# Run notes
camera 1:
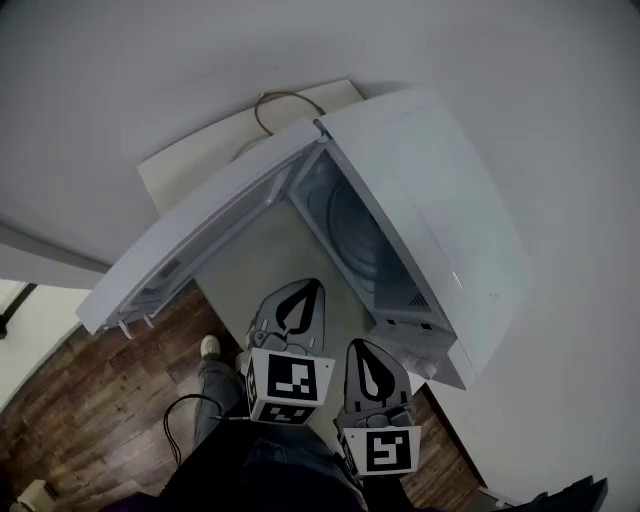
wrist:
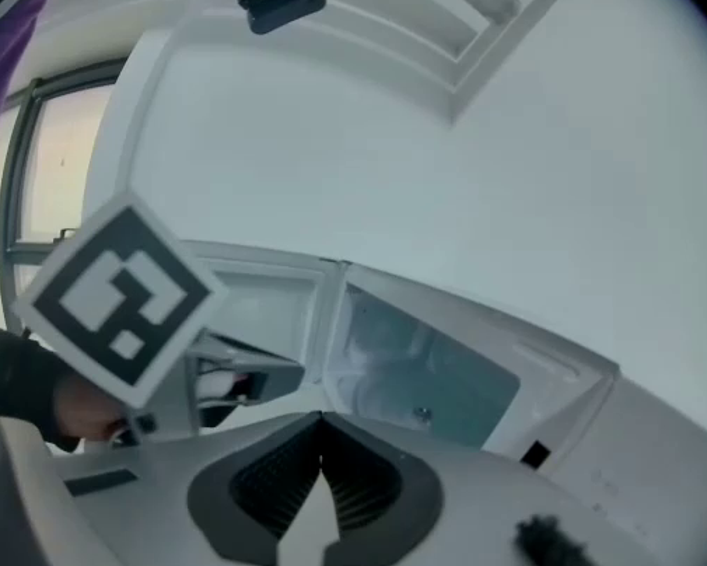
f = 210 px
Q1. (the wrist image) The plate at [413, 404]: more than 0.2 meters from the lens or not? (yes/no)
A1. yes

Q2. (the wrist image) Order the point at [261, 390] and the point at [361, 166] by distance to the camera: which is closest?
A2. point at [261, 390]

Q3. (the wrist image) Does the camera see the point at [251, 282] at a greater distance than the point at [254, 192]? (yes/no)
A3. no

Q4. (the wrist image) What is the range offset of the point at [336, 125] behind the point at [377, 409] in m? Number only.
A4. 0.211

